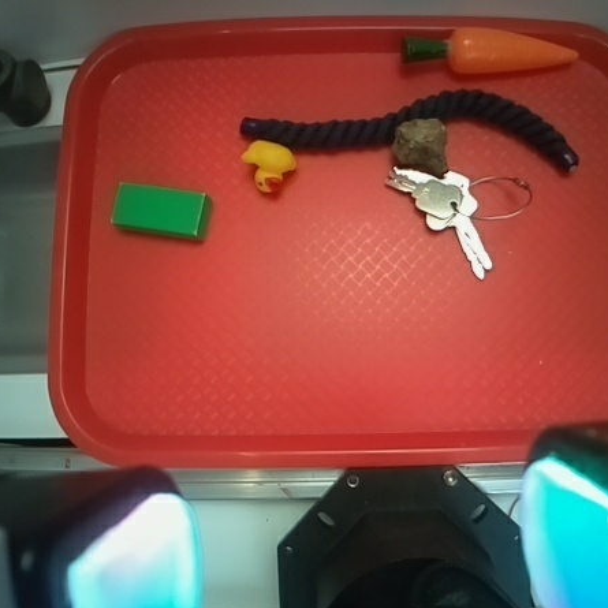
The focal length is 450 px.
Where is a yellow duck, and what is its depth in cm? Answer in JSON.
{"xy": [268, 164], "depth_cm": 27.9}
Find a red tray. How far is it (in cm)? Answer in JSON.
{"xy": [360, 395], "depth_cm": 28.9}
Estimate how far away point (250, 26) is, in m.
0.302
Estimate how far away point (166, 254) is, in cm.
29.5
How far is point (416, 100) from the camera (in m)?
0.293
